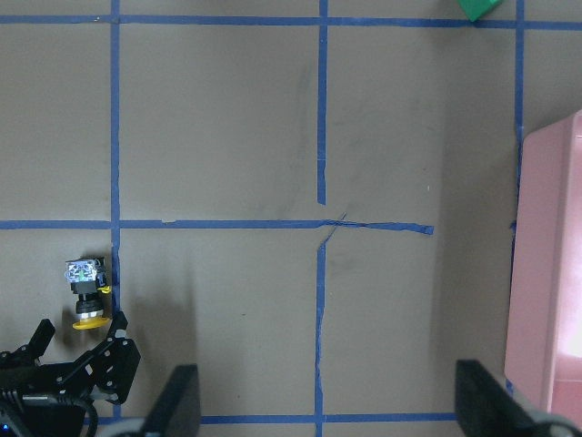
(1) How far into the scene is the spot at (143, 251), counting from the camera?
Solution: around 0.50 metres
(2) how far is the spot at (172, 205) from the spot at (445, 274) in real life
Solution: around 0.34 metres
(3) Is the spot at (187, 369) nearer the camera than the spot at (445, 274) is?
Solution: yep
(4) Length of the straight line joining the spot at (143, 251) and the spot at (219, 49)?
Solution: around 0.25 metres
